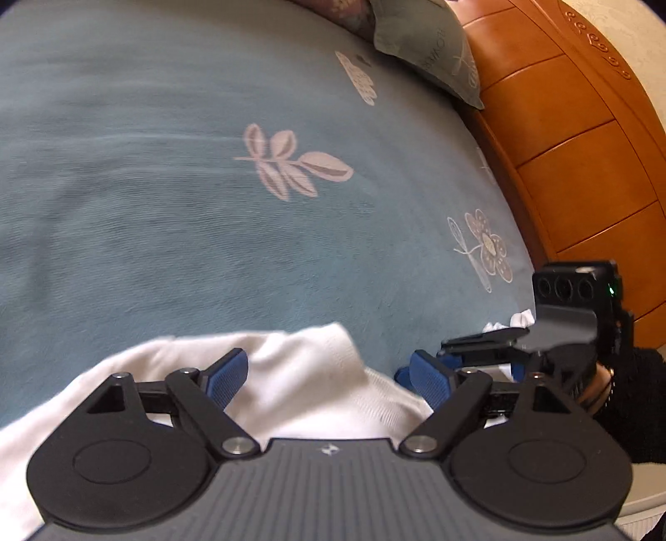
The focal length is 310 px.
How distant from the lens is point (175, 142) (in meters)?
0.184

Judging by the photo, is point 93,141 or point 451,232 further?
point 451,232

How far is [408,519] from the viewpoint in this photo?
41mm

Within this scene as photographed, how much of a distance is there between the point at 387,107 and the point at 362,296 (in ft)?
1.171

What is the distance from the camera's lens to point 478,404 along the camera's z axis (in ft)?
0.240

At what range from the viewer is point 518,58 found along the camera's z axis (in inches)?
25.12

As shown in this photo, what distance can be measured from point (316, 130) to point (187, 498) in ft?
1.033

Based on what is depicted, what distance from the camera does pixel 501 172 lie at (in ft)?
2.429

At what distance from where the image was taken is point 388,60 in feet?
1.955

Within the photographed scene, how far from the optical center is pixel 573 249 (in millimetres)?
644

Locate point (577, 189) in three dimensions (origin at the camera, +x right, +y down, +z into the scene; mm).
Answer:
(665, -243, 613)

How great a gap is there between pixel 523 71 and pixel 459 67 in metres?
0.260

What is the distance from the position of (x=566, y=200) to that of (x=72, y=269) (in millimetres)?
954

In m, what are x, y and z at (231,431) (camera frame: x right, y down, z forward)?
(-0.022, 0.034, 0.062)

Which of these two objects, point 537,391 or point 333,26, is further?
point 333,26

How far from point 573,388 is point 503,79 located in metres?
0.957

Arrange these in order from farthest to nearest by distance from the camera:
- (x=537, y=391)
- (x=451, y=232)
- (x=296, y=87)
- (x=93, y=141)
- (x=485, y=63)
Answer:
(x=485, y=63) → (x=451, y=232) → (x=296, y=87) → (x=93, y=141) → (x=537, y=391)

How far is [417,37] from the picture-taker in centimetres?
50.5

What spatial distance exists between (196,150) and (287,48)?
262mm

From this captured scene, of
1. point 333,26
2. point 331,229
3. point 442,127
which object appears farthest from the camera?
point 442,127

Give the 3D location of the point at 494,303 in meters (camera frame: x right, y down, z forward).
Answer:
(0.249, 0.035, 0.425)

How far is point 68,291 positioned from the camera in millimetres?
115

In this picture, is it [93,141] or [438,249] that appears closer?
[93,141]
